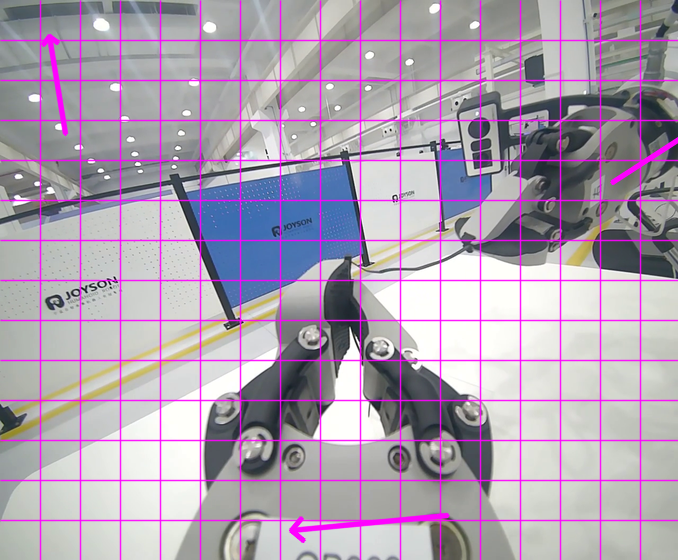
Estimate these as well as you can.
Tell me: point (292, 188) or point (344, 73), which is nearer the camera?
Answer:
point (292, 188)
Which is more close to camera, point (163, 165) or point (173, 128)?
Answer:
point (173, 128)
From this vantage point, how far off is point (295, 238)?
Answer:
2.33 metres
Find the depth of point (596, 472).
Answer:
0.19 metres
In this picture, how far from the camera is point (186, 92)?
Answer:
4.25 metres
